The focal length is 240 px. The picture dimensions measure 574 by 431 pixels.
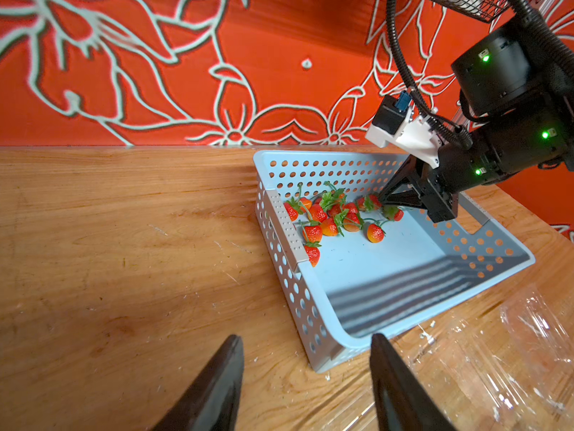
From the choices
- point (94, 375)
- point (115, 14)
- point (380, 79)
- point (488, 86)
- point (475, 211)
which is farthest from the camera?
point (380, 79)

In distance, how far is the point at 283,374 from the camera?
206 mm

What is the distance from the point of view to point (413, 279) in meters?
0.308

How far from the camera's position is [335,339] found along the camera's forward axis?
0.160 meters

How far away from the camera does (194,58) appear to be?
0.344 m

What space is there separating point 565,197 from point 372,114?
0.508 meters

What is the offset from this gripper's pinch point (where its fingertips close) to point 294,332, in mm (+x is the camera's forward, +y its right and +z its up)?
(135, 1, -56)

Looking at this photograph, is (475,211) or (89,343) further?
(475,211)

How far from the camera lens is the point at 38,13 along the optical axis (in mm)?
267

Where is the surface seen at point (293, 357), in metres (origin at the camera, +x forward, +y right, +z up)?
(0.216, 0.007, -0.117)

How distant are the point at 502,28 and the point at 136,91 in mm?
426

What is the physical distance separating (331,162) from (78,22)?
0.323 m

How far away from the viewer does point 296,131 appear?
487 millimetres

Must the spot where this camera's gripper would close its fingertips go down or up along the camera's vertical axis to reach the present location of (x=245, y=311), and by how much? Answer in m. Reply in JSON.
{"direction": "down", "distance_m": 0.037}

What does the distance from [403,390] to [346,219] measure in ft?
0.940

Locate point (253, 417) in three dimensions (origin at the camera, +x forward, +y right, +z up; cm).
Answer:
(18.3, -2.3, -13.9)

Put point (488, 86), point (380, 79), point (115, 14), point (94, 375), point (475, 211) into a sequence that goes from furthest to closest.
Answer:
point (380, 79) > point (475, 211) > point (115, 14) > point (488, 86) > point (94, 375)

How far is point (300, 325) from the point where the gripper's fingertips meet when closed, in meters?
0.135

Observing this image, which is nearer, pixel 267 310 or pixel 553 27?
pixel 267 310

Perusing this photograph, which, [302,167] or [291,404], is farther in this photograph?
[302,167]

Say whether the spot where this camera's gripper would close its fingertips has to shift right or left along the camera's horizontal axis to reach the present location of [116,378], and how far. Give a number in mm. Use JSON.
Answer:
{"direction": "left", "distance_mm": 128}

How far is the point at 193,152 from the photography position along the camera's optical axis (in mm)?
383

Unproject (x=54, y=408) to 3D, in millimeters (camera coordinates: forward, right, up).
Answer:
(169, -147, -115)

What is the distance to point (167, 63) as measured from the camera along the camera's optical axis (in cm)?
33.6

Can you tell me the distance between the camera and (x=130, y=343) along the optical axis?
0.659 ft

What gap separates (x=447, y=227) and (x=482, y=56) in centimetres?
22.4
